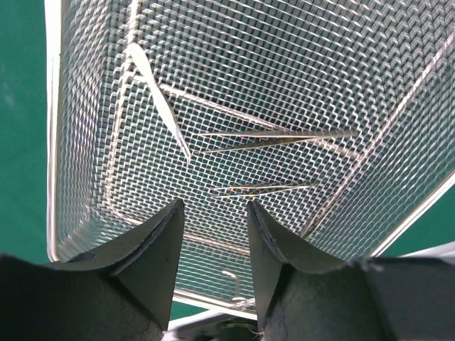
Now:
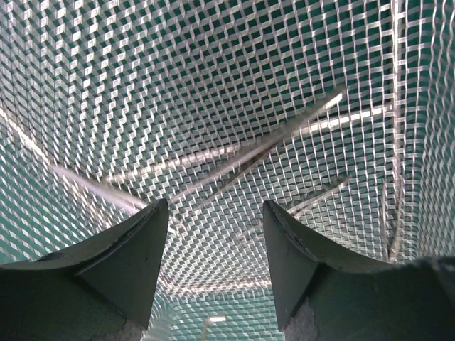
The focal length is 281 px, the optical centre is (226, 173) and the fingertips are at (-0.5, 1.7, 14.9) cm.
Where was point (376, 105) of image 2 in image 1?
[357, 151]
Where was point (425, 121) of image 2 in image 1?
[370, 173]
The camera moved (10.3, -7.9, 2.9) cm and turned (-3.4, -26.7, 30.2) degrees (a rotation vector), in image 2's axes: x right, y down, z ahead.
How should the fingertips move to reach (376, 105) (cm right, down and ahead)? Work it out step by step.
In image 1: (357, 151)
Lens distortion: small
Corrected for the turn = (357, 151) rotated by (3.4, 26.7, -30.2) degrees = (522, -14)
Disparity in x = 522 - 376 = 146 px
Pixels from centre = 522 - 226 = 296 px
Depth = (focal length * move right - pixels from centre * move ahead) / disparity = (281 * 10.3 - 296 * 2.9) / 146 = (2894.3 - 858.4) / 146 = 2035.9 / 146 = 13.9 cm
Right of the camera = (x - centre x) * depth / focal length = (376 - 226) * 13.9 / 281 = 7.4 cm
Down from the camera = (y - centre y) * depth / focal length = (105 - 173) * 13.9 / 281 = -3.4 cm
Offset = (right, down, depth) - fingertips = (7.4, -3.4, 13.9) - (-0.5, 1.7, 14.9) = (7.9, -5.1, -1.0) cm
If I closed now, would that point be between the fingertips? no
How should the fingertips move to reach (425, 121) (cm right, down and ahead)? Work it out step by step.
In image 1: (370, 173)
Lens distortion: small
Corrected for the turn = (370, 173) rotated by (3.4, 26.7, -30.2) degrees = (565, -1)
Disparity in x = 565 - 425 = 140 px
Pixels from centre = 565 - 226 = 339 px
Depth = (focal length * move right - pixels from centre * move ahead) / disparity = (281 * 10.3 - 339 * 2.9) / 140 = (2894.3 - 983.1) / 140 = 1911.2 / 140 = 13.7 cm
Right of the camera: about 9.9 cm
Down from the camera: about -2.6 cm
Offset = (right, down, depth) - fingertips = (9.9, -2.6, 13.7) - (-0.5, 1.7, 14.9) = (10.4, -4.3, -1.2) cm
If I closed now, would that point be between the fingertips? no
